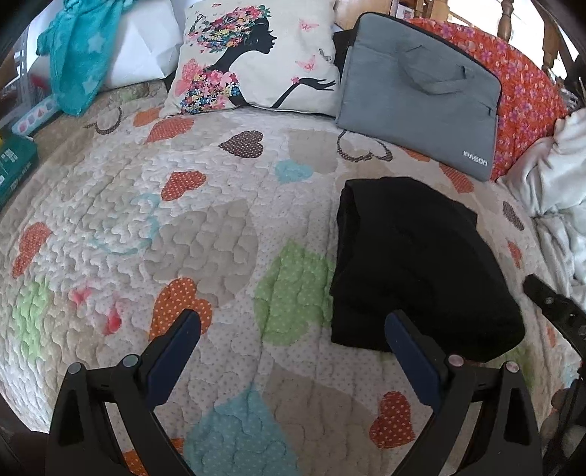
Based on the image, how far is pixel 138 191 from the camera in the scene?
0.250 m

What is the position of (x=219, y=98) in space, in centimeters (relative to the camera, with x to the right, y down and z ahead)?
(-14.2, -27.2, 37.4)

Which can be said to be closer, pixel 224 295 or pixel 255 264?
pixel 224 295

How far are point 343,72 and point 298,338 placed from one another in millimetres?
447

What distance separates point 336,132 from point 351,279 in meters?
0.327

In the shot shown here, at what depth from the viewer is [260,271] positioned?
0.200 m

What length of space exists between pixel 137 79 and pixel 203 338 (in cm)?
66.0

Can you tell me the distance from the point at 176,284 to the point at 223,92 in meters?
0.369

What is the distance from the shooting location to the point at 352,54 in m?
0.326

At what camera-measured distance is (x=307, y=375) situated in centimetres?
14.3

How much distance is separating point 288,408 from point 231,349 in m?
0.060

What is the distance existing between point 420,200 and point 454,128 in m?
0.341

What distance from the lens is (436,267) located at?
0.148 meters

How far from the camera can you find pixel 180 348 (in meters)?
0.081

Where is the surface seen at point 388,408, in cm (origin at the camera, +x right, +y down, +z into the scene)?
(7.1, 12.5, 12.4)

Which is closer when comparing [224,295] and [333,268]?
[224,295]

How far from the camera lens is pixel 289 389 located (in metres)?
0.135

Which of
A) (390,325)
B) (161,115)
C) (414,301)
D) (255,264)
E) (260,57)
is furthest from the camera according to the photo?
(161,115)

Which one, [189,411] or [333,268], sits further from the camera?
[333,268]

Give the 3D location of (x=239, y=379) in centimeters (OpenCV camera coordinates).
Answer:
(-3.8, 9.9, 13.6)

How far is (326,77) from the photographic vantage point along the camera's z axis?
0.361 m

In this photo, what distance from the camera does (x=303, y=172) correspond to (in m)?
0.304

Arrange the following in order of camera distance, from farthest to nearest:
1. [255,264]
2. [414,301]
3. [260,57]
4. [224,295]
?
[260,57]
[255,264]
[224,295]
[414,301]
